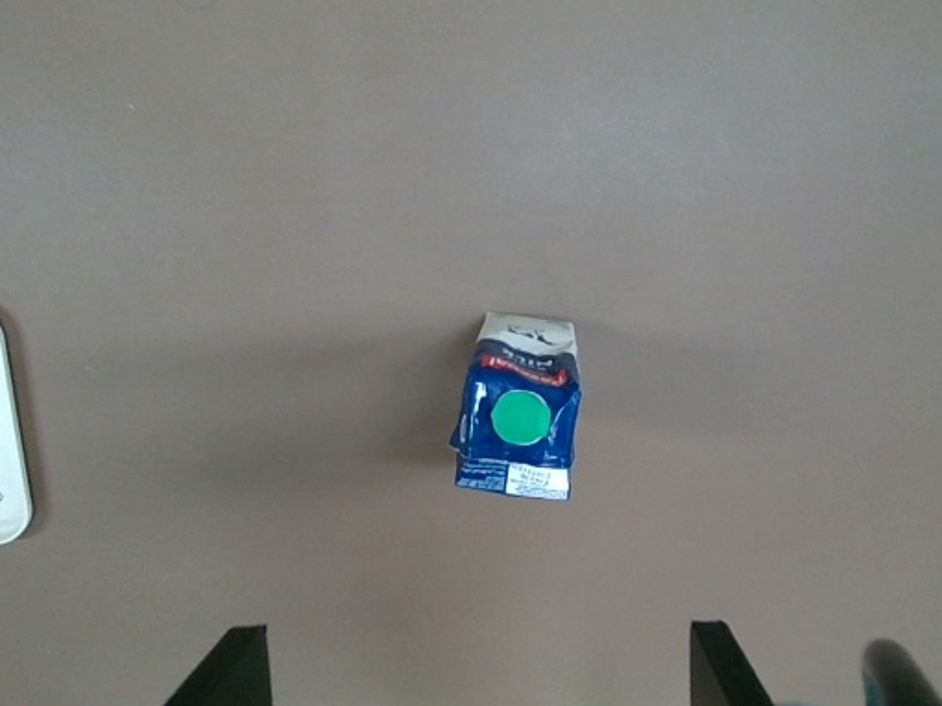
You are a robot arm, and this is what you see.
Q: Which side of the fingers is the milk on, and how far over? I need it in meters.
A: 0.008 m to the right
Q: How far should the end effector advance along its axis to be level with the milk? I need it in meters.
A: 0.258 m
Q: To point directly at the milk, which way does the arm need to shift in the wrist camera view, upward or downward?
A: up
